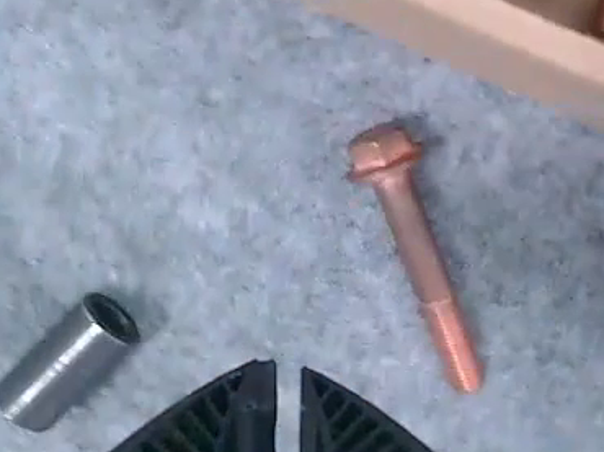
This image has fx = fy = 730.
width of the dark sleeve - 17 mm
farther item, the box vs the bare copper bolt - the bare copper bolt
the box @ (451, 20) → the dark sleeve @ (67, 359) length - 120 mm
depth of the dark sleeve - 179 mm
